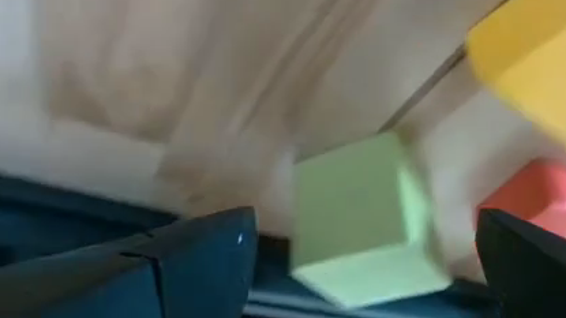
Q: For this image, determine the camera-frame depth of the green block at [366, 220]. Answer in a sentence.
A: In camera coordinates, the green block at [366, 220] has a depth of 105 mm.
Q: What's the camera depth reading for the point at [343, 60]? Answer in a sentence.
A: From the lens, the point at [343, 60] is about 96 mm away.
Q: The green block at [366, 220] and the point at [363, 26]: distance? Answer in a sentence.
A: The distance of the green block at [366, 220] from the point at [363, 26] is about 45 mm.
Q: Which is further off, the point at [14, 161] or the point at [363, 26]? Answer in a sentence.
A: As for the point at [14, 161] and the point at [363, 26], the farther away is the point at [14, 161].
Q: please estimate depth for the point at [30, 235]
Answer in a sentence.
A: The camera sees the point at [30, 235] at a depth of 132 mm.
